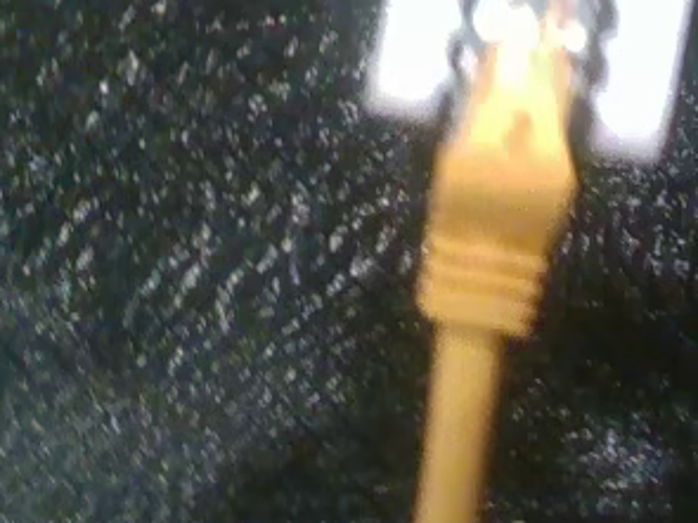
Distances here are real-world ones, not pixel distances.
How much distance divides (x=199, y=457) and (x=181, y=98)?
100mm

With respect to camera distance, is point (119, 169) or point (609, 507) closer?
point (609, 507)

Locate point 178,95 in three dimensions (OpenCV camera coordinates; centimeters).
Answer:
(-4.7, -4.6, 41.0)

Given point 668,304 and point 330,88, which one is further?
point 330,88

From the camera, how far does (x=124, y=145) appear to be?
1.340ft

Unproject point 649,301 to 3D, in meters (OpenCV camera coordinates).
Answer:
(0.079, 0.011, 0.372)

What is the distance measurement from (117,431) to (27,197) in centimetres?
7.1

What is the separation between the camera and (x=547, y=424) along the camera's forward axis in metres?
0.37

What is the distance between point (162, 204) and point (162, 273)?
1.9cm

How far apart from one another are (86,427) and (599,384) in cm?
13.5

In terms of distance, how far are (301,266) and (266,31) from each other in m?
0.07

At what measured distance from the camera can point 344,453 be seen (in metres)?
0.38

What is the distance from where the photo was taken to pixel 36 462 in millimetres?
392

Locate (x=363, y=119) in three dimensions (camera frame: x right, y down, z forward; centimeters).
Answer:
(0.4, -3.9, 39.8)

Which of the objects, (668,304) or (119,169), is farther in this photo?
(119,169)

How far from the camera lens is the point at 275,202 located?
397 mm

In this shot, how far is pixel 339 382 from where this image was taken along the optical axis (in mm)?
382

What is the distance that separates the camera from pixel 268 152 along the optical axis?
401 millimetres

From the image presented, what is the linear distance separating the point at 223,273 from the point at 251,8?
0.08 metres

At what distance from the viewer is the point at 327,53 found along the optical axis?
405mm

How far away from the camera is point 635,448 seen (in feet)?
1.20
